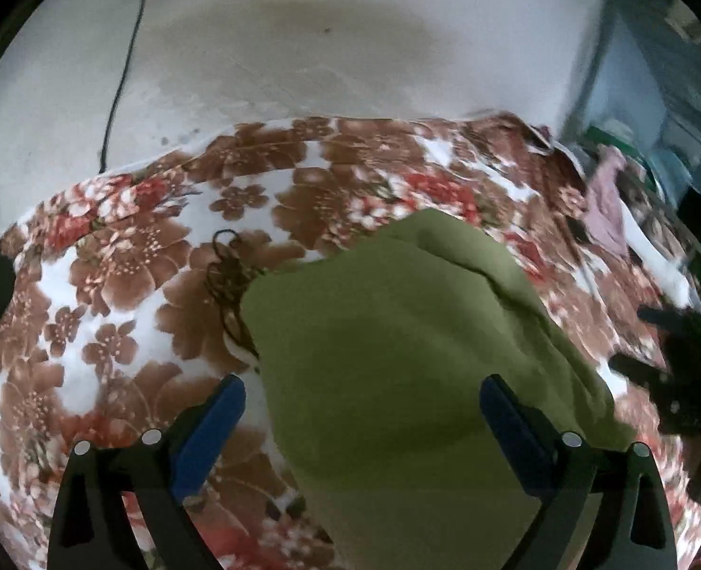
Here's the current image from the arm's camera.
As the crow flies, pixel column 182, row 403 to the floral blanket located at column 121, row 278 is 20.0 cm.
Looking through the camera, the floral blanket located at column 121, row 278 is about 30.0 cm away.
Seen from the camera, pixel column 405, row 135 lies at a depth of 51.7 cm.
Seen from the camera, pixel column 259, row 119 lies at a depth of 46.9 cm.
